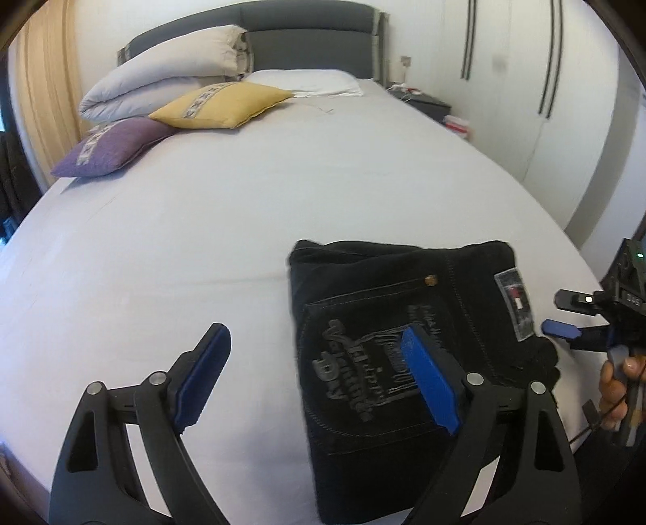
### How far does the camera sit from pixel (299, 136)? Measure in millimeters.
Looks like 705 millimeters.

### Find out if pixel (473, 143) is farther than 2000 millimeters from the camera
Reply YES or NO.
NO.

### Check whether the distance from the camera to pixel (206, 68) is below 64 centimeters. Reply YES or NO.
NO.

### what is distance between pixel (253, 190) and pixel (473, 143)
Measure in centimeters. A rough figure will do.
Around 163 centimeters.

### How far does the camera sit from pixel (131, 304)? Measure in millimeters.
It's 303 millimeters away.

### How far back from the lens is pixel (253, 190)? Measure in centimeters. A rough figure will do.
Roughly 49 centimeters.

